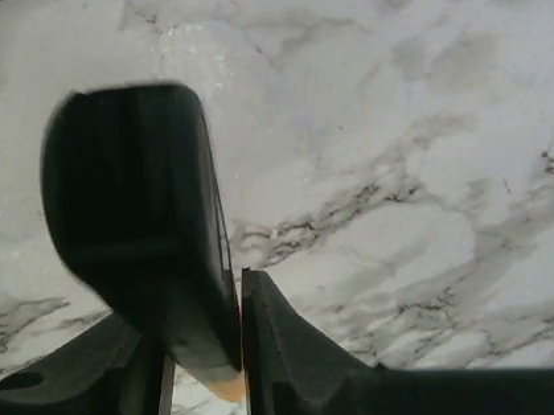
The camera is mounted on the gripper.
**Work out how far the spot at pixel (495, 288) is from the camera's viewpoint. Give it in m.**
Roughly 0.273m from the viewpoint.

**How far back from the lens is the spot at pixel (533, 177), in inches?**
About 9.4in from the camera.

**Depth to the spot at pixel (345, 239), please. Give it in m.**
Close to 0.214m.

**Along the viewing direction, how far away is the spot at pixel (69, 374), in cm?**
The depth is 7.3cm.

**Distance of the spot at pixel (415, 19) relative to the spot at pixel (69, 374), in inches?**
Somewhere around 6.1in.

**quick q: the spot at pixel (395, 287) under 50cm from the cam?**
yes

